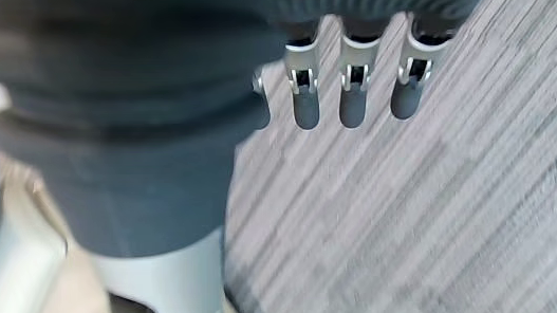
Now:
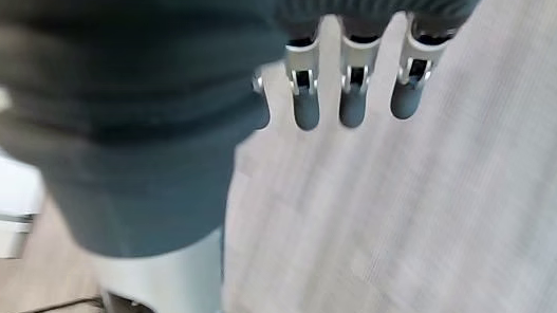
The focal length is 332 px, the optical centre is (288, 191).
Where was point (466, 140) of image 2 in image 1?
hidden
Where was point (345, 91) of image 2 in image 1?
on the gripper
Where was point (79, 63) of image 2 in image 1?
on the gripper
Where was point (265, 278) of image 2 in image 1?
hidden
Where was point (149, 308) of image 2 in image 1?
on the gripper
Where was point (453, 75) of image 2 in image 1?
out of view
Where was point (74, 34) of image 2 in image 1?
on the gripper
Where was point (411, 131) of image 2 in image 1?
hidden
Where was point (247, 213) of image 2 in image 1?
hidden
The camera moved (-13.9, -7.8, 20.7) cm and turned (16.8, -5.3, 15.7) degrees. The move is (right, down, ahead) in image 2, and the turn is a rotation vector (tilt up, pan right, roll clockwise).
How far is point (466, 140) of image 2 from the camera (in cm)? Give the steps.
Match in image 1: hidden, so can't triangulate
Depth ≈ 66.5 cm
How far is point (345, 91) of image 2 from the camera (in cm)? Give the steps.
Match in image 1: it moves with the camera, so can't triangulate
Depth ≈ 14.6 cm
